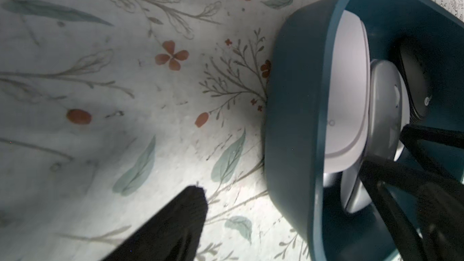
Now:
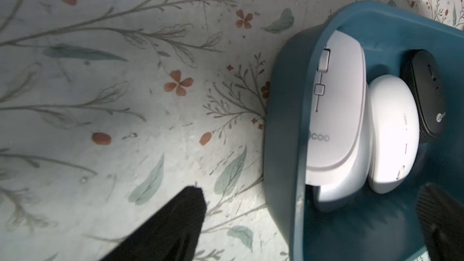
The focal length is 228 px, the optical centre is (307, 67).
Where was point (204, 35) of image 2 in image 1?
[201, 3]
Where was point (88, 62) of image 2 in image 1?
[63, 23]
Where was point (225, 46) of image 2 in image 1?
[224, 18]
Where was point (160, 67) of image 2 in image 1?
[150, 36]
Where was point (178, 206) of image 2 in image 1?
on the gripper
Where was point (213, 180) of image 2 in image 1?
[209, 166]
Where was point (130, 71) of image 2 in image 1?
[115, 37]
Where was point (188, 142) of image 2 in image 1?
[183, 123]
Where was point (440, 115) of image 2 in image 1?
[427, 99]
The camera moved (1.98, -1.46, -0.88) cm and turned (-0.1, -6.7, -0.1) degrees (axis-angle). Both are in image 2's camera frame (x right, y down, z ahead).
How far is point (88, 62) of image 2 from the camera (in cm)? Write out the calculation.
Same point in image 1: (63, 23)
Lens distortion: small
Without the rotation = (63, 23) rotated by (0.1, 6.7, 0.1) degrees = (114, 27)
Disparity in y = 27 − 62 = -35 px
Pixels from centre = 27 − 67 = -40 px
Depth = (focal length × move down − pixels from centre × move ahead) / disparity = (228 × (-1.46) − (-40) × (-0.88)) / (-35) = (-332.88 − 35.2) / (-35) = -368.08 / (-35) = 10.5 cm
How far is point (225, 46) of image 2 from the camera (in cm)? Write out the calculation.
Same point in image 1: (224, 18)
Lens distortion: small
Without the rotation = (224, 18) rotated by (0.1, 6.7, 0.1) degrees = (253, 19)
Disparity in x = 253 − 225 = 28 px
Pixels from centre = 253 − 307 = -54 px
Depth = (focal length × move right − pixels from centre × move ahead) / disparity = (228 × 1.98 − (-54) × (-0.88)) / 28 = (451.44 − 47.52) / 28 = 403.92 / 28 = 14.4 cm
